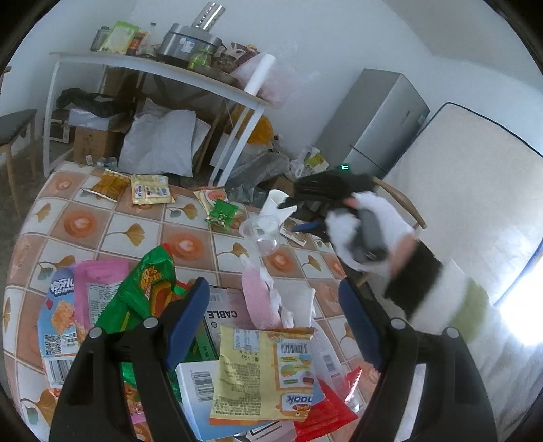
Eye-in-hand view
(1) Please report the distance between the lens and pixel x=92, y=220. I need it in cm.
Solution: 25.5 cm.
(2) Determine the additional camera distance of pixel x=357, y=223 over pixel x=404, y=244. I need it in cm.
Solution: 5.3 cm.
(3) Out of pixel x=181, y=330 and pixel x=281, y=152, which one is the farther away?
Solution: Pixel x=281, y=152.
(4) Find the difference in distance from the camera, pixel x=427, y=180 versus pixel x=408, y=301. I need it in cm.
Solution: 110.6 cm.
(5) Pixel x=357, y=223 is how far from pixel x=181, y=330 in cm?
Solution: 23.4 cm.
